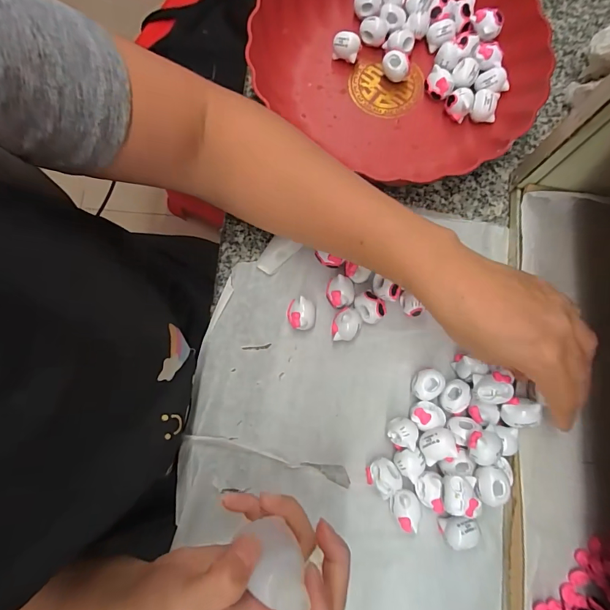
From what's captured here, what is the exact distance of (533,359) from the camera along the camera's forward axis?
0.216 meters

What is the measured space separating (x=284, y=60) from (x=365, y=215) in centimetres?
22.1

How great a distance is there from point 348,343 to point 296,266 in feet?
0.254

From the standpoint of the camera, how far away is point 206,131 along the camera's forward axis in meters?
0.247

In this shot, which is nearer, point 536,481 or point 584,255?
point 536,481

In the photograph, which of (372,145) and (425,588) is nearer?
(425,588)

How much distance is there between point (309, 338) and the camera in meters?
0.306

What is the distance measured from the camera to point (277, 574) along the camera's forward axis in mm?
183

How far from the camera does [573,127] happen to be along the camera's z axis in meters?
0.245

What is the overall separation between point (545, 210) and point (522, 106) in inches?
3.64

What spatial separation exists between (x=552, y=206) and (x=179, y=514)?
376 millimetres

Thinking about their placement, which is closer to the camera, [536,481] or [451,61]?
[536,481]

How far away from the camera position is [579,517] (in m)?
0.264

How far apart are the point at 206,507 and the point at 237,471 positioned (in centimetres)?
3.4

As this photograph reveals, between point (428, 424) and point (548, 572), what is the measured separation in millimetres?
122

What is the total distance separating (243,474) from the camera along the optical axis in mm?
284

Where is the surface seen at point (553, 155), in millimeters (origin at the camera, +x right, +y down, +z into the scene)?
(179, -108, 271)

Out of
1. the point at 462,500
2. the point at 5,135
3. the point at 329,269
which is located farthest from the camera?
the point at 329,269

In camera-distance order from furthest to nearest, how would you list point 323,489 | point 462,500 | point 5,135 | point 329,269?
point 329,269, point 323,489, point 462,500, point 5,135

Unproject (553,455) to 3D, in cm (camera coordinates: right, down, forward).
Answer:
(18.1, 11.0, 27.5)

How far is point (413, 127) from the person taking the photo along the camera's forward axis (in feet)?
1.130

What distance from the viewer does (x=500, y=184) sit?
33.4 centimetres

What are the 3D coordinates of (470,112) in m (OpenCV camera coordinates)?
(0.145, -0.169, 0.332)
